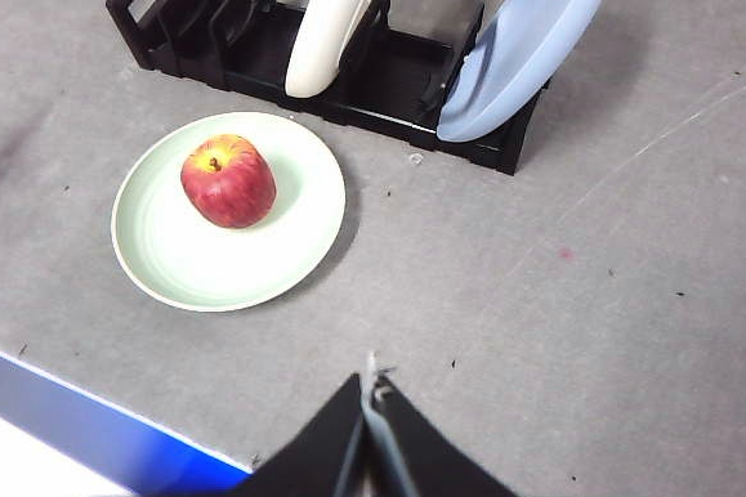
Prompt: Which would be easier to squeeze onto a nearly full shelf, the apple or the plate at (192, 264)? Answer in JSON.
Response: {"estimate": "the apple"}

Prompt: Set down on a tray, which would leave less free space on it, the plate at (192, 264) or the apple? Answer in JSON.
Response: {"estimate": "the plate"}

